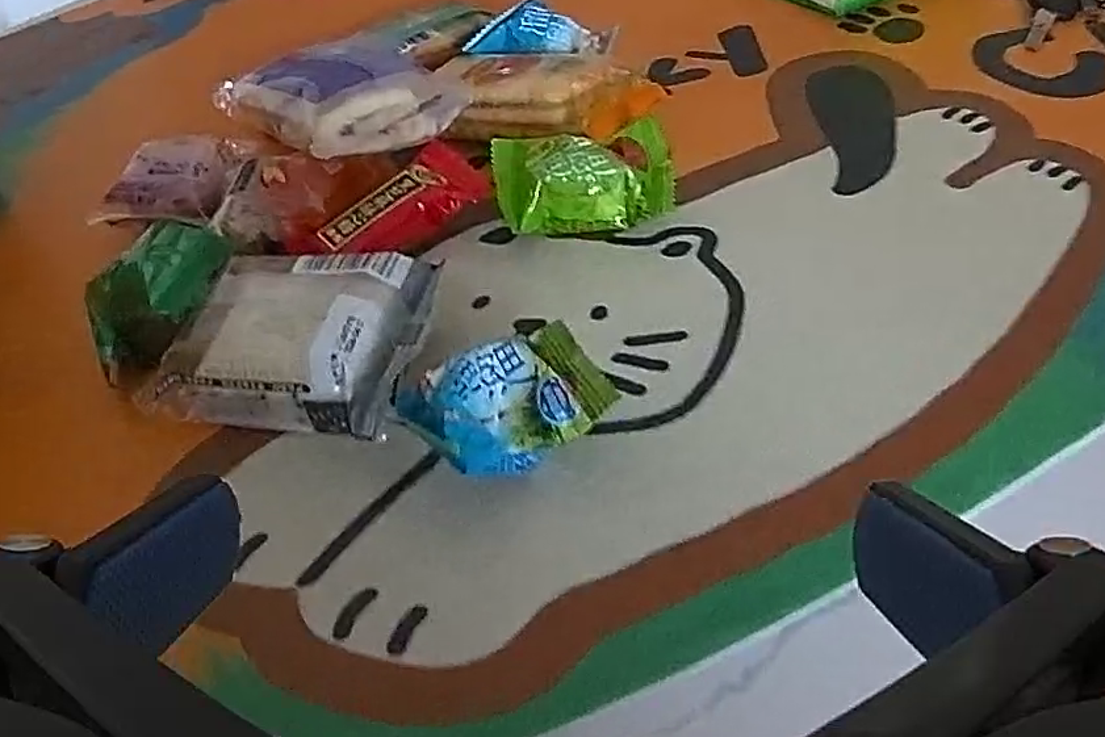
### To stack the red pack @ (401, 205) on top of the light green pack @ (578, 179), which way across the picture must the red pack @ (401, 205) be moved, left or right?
Right.

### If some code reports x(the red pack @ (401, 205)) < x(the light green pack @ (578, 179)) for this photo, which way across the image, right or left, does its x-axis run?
Right.

